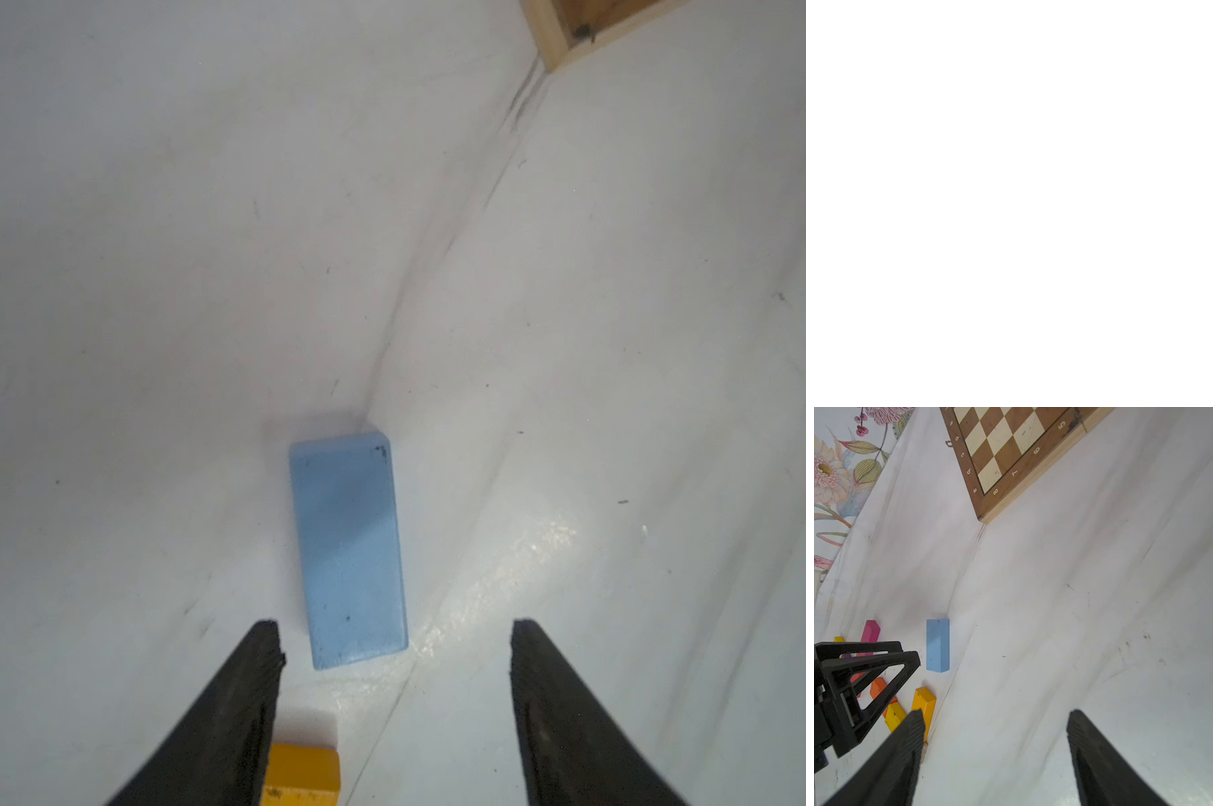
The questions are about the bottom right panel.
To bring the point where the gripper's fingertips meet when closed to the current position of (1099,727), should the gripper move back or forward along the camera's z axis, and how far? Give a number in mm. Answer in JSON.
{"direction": "forward", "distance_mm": 85}

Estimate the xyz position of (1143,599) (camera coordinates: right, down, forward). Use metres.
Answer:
(0.091, -0.005, 0.168)

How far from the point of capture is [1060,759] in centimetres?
19.9

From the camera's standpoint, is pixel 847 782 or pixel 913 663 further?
pixel 913 663

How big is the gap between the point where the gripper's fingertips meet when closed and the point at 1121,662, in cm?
11.7

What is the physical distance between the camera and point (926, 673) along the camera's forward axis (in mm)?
302

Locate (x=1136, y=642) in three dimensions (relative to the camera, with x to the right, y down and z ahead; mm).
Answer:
(87, 24, 169)

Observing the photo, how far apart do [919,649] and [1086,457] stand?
29.3 cm

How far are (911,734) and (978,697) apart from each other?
176mm

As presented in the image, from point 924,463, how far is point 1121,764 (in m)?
0.386

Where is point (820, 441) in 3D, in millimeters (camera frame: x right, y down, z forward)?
(-348, -277, 361)

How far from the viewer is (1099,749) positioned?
0.076 m

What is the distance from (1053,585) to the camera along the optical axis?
20.5 centimetres

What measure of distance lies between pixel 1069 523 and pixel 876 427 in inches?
16.74

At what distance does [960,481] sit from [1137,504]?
0.678 ft

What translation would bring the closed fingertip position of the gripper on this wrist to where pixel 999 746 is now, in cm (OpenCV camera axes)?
(-0.7, 8.6, 13.6)

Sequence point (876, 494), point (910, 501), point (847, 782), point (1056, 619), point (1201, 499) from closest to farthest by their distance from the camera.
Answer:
point (847, 782) < point (1201, 499) < point (1056, 619) < point (910, 501) < point (876, 494)

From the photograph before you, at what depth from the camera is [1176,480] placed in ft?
0.522

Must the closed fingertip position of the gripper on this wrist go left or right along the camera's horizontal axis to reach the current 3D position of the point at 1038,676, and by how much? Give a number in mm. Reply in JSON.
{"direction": "right", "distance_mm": 30}

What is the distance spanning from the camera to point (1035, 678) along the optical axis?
213 mm

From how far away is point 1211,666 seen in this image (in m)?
0.149

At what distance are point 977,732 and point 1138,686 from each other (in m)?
0.171

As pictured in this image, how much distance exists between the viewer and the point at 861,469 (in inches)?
16.71

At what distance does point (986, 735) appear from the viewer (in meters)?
0.243

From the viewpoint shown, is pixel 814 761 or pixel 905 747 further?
pixel 814 761

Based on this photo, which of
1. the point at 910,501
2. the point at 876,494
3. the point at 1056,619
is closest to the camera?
the point at 1056,619
